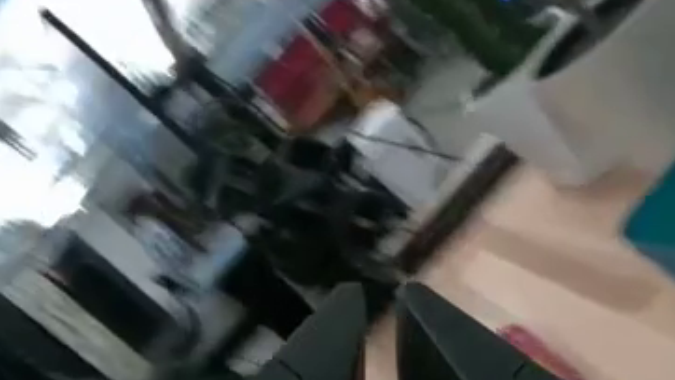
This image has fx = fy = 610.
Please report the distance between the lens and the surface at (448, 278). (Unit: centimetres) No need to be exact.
~69 centimetres.
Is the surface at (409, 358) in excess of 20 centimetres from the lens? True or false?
False.
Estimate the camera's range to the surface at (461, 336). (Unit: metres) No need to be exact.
~0.08 metres.
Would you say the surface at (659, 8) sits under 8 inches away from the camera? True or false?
False.
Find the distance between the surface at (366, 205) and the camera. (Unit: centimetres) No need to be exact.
~69 centimetres.
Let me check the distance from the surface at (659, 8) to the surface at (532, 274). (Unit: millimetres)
~245 millimetres.
